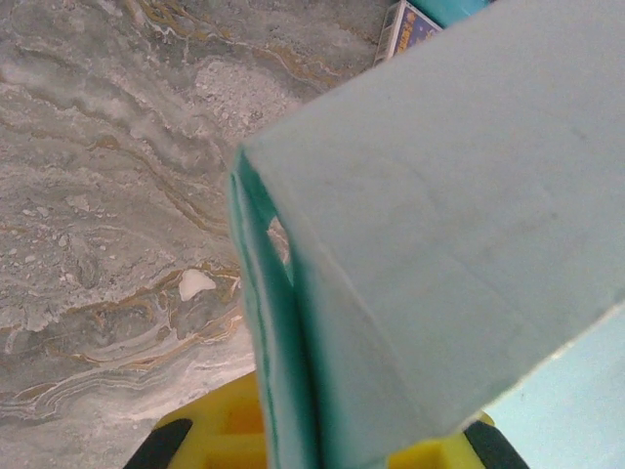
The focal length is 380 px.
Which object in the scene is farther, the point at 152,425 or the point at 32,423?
the point at 152,425

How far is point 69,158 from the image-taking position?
0.19 meters

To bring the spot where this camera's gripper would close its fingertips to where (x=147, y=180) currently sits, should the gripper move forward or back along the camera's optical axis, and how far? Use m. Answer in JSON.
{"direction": "forward", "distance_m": 0.117}

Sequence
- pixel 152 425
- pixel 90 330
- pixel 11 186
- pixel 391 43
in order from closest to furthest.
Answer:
pixel 11 186
pixel 90 330
pixel 152 425
pixel 391 43

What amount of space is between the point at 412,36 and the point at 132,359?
280mm

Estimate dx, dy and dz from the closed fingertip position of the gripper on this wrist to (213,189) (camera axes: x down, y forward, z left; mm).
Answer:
(-63, 137, 64)

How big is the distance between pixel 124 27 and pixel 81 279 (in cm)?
13.2

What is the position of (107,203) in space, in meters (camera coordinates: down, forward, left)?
(-0.017, 0.201, 0.110)

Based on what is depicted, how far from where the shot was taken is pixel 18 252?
0.600 ft

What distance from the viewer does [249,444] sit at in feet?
0.19

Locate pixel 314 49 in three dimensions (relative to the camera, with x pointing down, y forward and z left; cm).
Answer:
(-12.3, 25.3, 0.2)

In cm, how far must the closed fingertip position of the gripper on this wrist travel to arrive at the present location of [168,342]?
16.4

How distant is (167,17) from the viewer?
0.20m

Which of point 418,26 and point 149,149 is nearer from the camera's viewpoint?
point 149,149

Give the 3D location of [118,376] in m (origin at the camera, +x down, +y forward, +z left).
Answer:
(0.080, 0.214, 0.112)

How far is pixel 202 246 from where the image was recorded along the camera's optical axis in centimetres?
23.0

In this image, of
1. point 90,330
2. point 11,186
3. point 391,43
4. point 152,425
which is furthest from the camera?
point 391,43

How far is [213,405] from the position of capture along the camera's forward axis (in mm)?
68

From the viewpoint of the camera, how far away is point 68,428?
0.670 ft

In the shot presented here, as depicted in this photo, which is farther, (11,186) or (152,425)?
(152,425)

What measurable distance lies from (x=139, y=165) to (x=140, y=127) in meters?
0.02

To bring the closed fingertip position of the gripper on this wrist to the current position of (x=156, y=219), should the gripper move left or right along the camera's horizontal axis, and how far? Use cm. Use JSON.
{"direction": "left", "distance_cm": 9.2}

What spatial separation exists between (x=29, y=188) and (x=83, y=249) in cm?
3.8

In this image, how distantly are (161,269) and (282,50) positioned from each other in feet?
0.51

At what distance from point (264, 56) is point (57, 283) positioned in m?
0.17

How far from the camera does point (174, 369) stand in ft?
0.76

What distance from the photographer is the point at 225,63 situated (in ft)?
0.73
